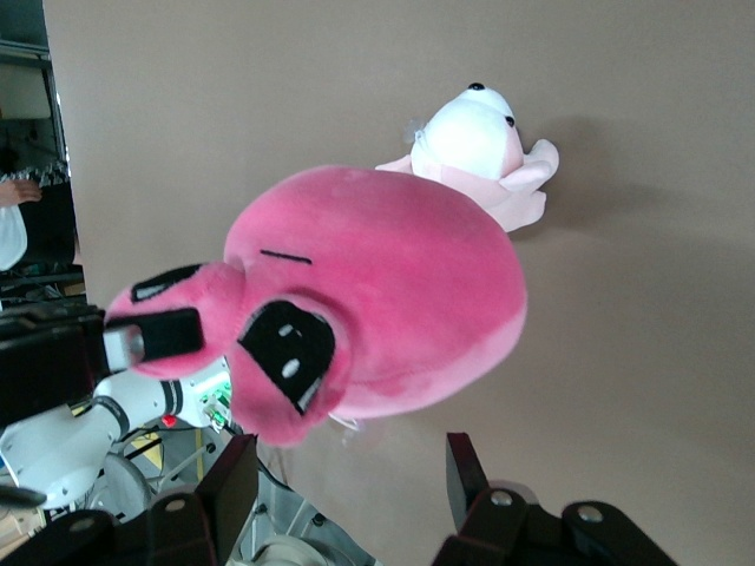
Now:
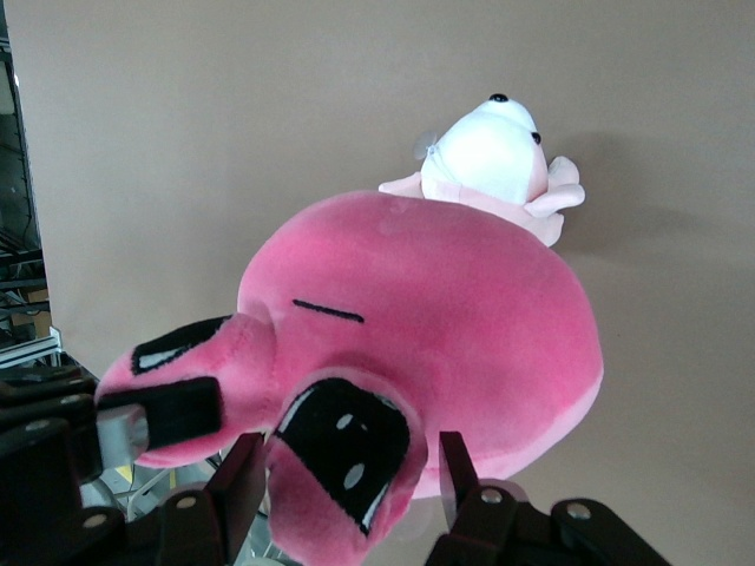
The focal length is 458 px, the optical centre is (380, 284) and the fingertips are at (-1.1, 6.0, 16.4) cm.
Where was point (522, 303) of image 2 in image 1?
[443, 249]
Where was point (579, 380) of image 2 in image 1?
[495, 314]
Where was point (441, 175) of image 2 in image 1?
[426, 156]
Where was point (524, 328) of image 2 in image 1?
[443, 269]
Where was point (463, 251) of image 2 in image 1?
[396, 209]
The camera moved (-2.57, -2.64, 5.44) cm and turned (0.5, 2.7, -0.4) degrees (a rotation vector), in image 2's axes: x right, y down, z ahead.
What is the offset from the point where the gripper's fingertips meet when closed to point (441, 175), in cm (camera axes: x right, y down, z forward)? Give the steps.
Same point in image 1: (426, 156)
Lens distortion: small
With the camera's turn undone = (426, 156) rotated by (-0.5, -2.7, 0.4) degrees = (405, 161)
Parallax in x = 405 - 441 = -36 px
Pixels from centre = 405 - 380 = 25 px
Depth = (focal length × move right - pixels from centre × move ahead) / parallax = (458 × (-2.57) - 25 × 5.44) / (-36) = (-1177.06 - 136) / (-36) = -1313.06 / (-36) = 36.5 cm
Right of the camera = (x - centre x) × depth / focal length = (441 - 380) × 36.5 / 458 = 4.9 cm
Down from the camera = (y - centre y) × depth / focal length = (175 - 284) × 36.5 / 458 = -8.7 cm
From the fingertips = (right, down, depth) - fingertips = (4.9, -8.7, 36.5) - (-1.1, 6.0, 16.4) = (6.0, -14.7, 20.1) cm
Between the fingers? no
